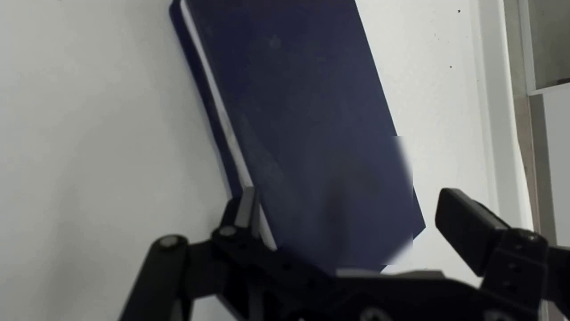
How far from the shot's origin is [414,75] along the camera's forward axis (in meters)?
0.32

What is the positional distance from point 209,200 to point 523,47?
312.0cm

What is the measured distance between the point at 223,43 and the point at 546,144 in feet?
9.78

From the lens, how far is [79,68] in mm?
156

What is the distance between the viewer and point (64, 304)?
14.4cm

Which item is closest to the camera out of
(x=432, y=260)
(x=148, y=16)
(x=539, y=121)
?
(x=148, y=16)

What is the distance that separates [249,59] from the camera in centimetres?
18.4

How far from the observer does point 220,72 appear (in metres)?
0.17

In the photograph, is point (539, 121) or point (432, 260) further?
point (539, 121)

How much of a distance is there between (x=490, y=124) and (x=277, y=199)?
35.3cm

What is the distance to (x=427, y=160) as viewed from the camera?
1.062 feet

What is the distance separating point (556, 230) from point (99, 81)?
3051mm

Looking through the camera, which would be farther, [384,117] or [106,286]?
[384,117]

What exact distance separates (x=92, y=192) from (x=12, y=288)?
1.86 inches

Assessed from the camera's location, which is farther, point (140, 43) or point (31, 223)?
point (140, 43)

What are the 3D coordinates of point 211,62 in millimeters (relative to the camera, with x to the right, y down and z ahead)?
(-39, -52, 170)

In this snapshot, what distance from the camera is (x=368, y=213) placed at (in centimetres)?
22.8

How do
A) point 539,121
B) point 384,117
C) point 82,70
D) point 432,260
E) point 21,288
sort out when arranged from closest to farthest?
point 21,288 < point 82,70 < point 384,117 < point 432,260 < point 539,121

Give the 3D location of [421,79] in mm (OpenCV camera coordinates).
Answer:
(138, -83, 331)

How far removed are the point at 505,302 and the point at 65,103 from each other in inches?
7.13

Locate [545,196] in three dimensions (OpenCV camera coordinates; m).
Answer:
(1.913, 0.259, 2.415)

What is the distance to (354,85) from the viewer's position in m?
0.24

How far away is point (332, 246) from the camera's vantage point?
0.20 meters
